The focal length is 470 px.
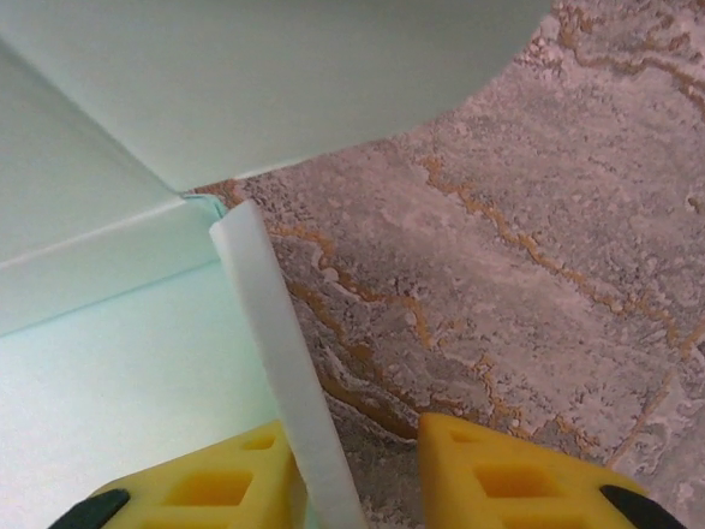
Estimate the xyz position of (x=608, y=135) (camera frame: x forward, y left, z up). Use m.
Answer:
(0.108, -0.060, 0.030)

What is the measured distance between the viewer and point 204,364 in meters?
0.106

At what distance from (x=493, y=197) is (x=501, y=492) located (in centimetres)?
6.2

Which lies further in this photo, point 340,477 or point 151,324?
point 151,324

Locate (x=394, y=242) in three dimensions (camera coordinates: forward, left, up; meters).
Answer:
(0.106, -0.009, 0.005)

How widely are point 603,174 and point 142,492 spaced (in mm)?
110

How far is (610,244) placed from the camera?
10.7 centimetres

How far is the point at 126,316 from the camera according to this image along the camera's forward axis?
10.6 cm

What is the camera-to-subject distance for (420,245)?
0.348 feet

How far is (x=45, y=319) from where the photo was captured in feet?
0.349

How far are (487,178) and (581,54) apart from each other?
38 millimetres

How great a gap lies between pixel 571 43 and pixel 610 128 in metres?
0.022

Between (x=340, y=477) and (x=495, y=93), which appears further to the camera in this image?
(x=495, y=93)

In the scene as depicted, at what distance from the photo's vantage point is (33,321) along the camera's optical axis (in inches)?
4.16

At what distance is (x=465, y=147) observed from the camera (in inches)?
4.22

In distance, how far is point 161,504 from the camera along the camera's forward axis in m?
0.062

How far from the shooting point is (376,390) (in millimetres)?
104

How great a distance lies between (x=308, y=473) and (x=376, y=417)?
3.6 centimetres

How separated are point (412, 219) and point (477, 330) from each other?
0.095 feet

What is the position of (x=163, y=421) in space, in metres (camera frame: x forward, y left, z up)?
(0.105, 0.042, -0.035)

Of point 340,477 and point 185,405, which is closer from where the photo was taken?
point 340,477
